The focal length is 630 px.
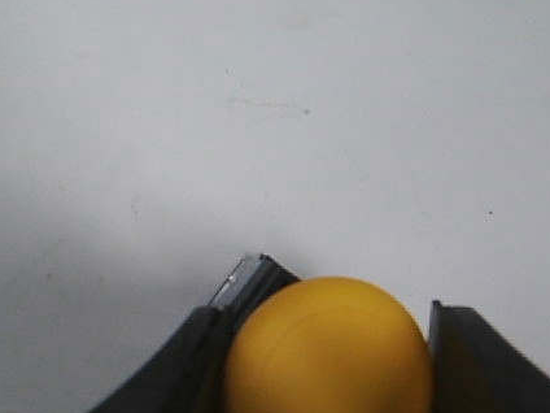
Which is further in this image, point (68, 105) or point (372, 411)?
point (68, 105)

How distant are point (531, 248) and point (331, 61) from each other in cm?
9.4

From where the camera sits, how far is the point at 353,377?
0.345 feet

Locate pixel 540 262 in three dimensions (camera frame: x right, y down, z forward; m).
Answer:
(0.092, 0.020, 0.214)

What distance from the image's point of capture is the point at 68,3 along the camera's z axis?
0.172 meters

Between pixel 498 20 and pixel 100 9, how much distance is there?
0.425ft

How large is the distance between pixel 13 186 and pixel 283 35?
0.278 feet

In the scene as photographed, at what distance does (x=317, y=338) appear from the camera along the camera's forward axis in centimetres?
10.6

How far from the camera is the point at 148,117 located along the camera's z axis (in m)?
0.176

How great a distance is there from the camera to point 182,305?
0.176 m

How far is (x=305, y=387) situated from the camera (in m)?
0.104

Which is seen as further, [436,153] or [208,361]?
[436,153]

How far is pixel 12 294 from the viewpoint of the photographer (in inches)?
6.46

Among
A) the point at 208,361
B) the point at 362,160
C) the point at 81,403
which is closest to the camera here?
the point at 208,361

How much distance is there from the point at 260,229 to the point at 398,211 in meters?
0.046

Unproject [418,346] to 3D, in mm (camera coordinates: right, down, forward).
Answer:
(25, 25, 111)

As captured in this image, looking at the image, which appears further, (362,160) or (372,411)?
(362,160)

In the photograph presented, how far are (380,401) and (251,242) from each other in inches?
3.34

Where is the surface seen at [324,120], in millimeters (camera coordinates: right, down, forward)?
(15, -26, 192)

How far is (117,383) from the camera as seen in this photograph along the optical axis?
170 millimetres

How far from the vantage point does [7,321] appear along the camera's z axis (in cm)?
16.3

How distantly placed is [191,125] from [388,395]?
101 millimetres

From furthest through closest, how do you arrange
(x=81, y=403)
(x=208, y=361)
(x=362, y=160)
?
(x=362, y=160) → (x=81, y=403) → (x=208, y=361)
